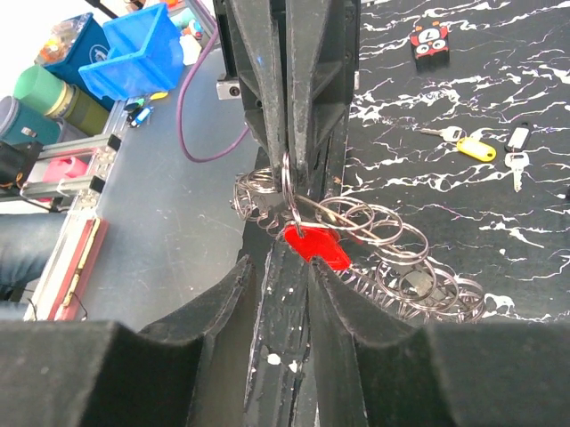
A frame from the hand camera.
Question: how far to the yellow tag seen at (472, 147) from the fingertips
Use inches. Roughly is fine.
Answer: 16in

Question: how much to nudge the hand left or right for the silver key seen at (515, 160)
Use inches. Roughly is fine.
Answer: Right: 11in

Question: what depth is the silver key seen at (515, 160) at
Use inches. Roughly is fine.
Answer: 17in

